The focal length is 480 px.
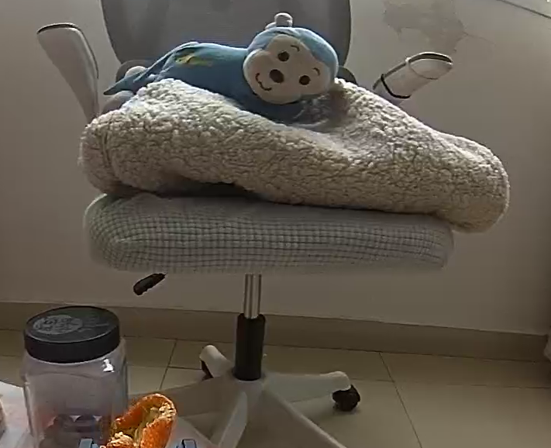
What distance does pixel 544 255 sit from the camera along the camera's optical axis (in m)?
1.338

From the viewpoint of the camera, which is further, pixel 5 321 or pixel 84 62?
pixel 5 321

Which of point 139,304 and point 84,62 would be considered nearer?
point 84,62

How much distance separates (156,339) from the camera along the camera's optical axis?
4.265 feet

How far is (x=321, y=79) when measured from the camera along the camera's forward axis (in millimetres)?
581

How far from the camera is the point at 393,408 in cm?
106.1

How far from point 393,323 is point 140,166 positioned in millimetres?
1040

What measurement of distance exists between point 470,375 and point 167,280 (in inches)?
36.18

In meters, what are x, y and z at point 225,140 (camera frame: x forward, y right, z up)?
(0.512, -0.050, 0.090)

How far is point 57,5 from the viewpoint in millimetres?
1124

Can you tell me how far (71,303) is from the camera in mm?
1289

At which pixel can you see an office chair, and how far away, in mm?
(265, 236), 501 mm

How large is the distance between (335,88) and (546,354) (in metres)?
1.127

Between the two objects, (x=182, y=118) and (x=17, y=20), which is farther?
(x=17, y=20)

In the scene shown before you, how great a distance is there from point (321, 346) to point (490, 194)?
0.862 meters

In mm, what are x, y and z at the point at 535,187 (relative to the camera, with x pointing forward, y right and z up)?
(1300, 797, 153)

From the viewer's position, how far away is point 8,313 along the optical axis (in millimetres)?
1271

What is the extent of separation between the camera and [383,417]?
1024 mm
